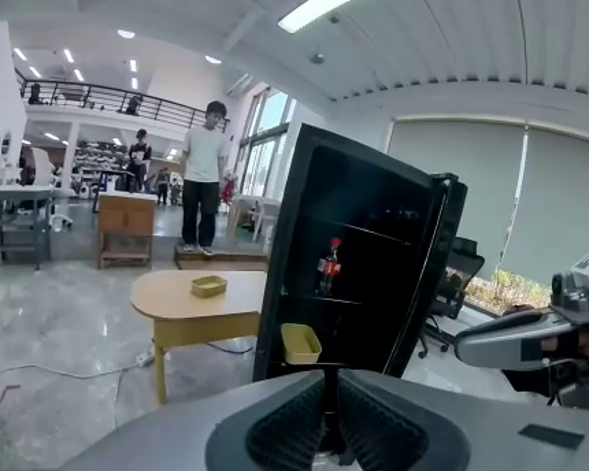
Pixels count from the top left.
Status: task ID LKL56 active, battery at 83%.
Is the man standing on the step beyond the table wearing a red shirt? No, his shirt is white or very pale, not red.
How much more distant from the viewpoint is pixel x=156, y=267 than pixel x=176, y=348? 1.15 meters
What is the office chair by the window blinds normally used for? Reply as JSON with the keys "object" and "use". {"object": "office chair", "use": "sitting on, usually at a desk"}
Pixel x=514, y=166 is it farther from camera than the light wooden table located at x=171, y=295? yes
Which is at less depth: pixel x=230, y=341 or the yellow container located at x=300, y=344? the yellow container located at x=300, y=344
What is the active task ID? The active task ID is LKL56.
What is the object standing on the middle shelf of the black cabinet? A bottle of cola
